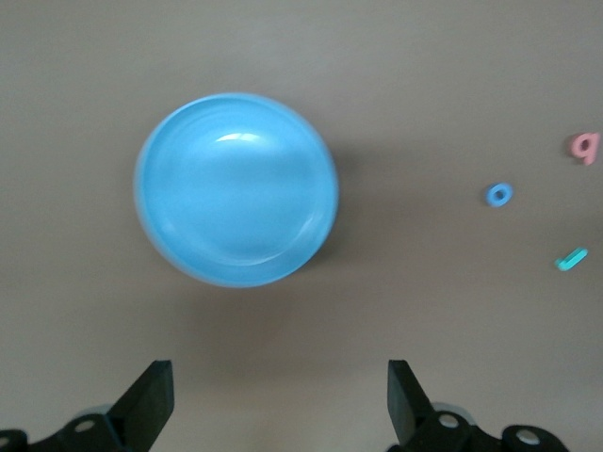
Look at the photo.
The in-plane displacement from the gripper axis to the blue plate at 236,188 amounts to 6.1 cm left and 8.6 cm up.
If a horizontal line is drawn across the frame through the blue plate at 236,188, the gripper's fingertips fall below it.
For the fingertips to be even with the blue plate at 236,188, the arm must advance 22.7 cm.
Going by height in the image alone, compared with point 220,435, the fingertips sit higher.
